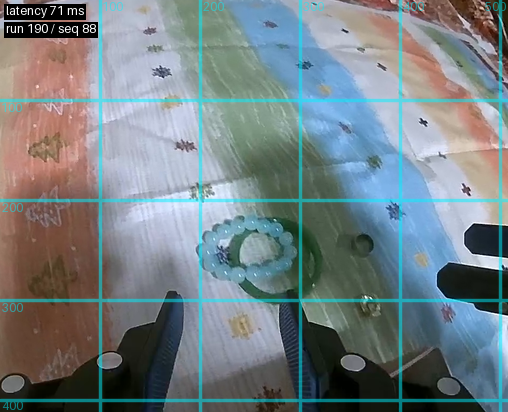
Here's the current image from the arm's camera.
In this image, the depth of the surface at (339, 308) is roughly 9.9 inches.
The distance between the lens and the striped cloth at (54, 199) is 9.5 inches.
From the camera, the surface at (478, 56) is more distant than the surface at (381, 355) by 19.3 inches.
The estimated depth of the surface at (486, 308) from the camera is 4.6 inches.
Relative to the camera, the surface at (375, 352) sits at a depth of 9.4 inches.
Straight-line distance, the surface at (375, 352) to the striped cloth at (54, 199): 11.8 inches.
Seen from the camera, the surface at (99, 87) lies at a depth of 12.6 inches.
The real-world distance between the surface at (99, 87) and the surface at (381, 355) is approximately 15.1 inches.
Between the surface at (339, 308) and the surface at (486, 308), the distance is 5.8 inches.
